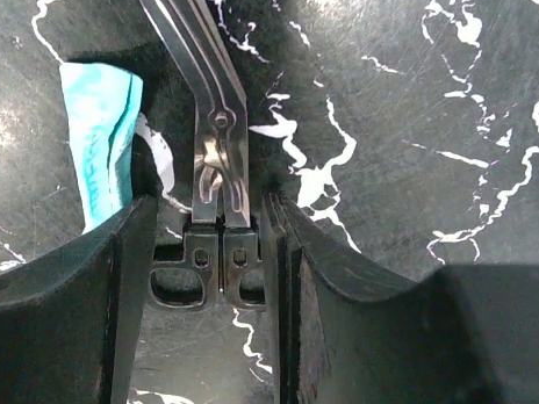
Question: How far does the teal packet at 103,144 sit from the gripper fingertips? Roughly is fine. Tell me briefly.
Answer: Roughly 4 centimetres.

